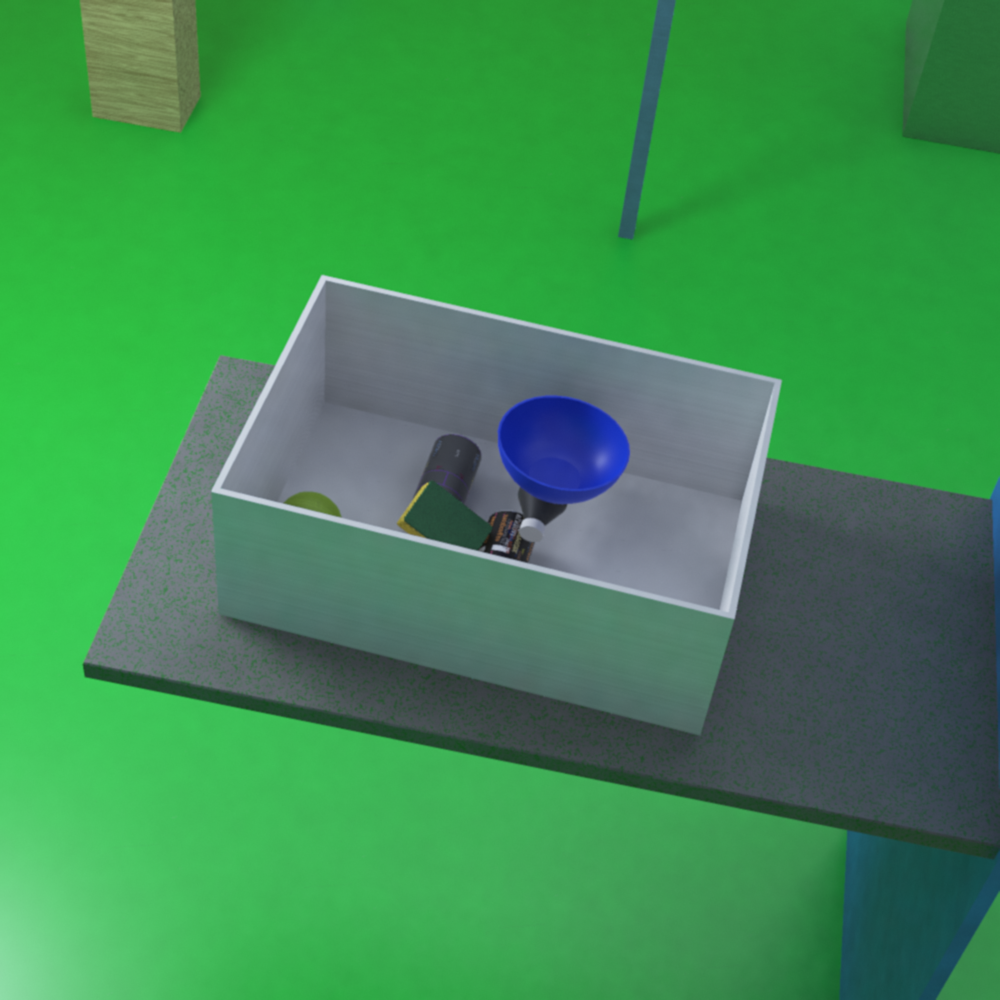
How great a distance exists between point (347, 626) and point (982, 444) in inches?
80.00

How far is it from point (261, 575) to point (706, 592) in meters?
0.567

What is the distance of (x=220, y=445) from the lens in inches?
89.06

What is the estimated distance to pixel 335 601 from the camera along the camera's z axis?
1.995 meters

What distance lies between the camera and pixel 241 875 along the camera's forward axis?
278.3cm

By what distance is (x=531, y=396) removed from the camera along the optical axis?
2228mm

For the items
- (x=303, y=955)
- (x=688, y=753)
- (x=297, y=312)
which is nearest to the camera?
(x=688, y=753)

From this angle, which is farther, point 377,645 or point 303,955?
point 303,955

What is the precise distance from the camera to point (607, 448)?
211.1 cm

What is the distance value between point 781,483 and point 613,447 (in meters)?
0.315

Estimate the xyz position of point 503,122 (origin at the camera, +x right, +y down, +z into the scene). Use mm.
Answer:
(9, -955, 4288)

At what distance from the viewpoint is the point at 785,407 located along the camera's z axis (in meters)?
3.657

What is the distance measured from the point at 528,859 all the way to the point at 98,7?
2.271 meters

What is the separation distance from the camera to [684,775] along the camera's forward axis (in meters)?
1.965

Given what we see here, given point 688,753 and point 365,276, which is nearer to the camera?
point 688,753

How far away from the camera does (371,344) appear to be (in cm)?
223.2

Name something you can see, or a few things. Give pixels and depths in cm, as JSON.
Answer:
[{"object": "sponge", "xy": [443, 519], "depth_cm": 207.7}]

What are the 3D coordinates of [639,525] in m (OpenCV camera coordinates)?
(0.183, 0.033, 2.223)
